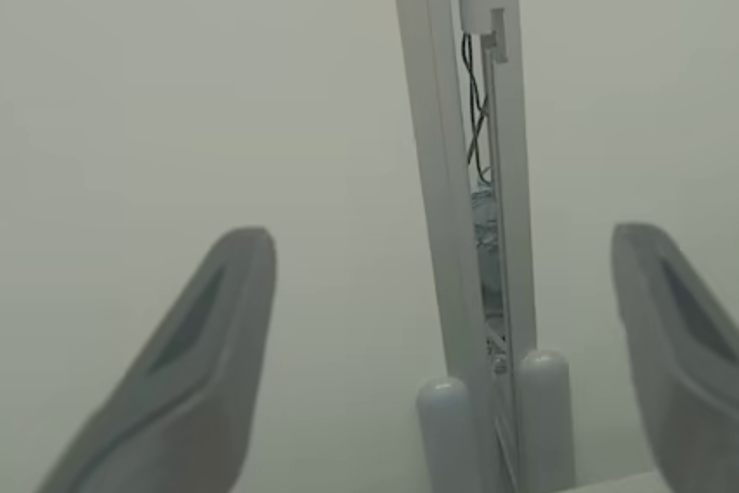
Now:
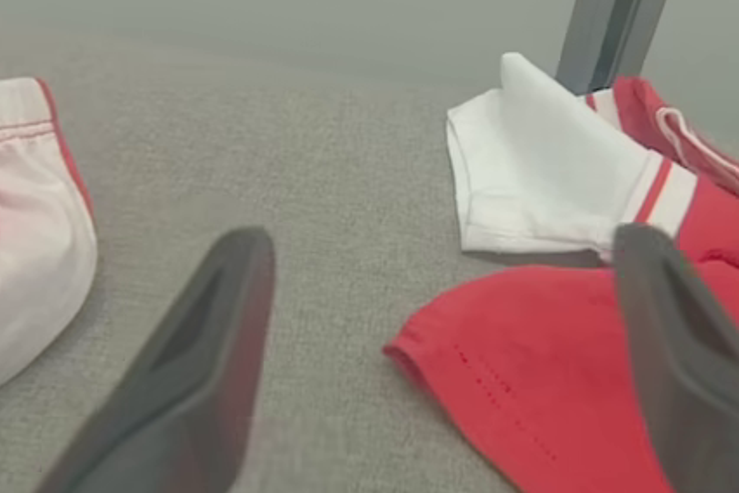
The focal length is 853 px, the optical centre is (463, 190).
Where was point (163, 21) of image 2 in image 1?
out of view
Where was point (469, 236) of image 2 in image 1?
out of view
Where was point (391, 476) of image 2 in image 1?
out of view
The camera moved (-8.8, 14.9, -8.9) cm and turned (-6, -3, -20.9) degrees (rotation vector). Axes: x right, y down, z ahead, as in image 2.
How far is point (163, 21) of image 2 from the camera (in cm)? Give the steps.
In image 1: out of view, so can't triangulate
Depth by eye ~ 67.2 cm
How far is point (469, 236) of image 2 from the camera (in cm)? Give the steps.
In image 1: out of view, so can't triangulate
Depth by eye ~ 27.8 cm
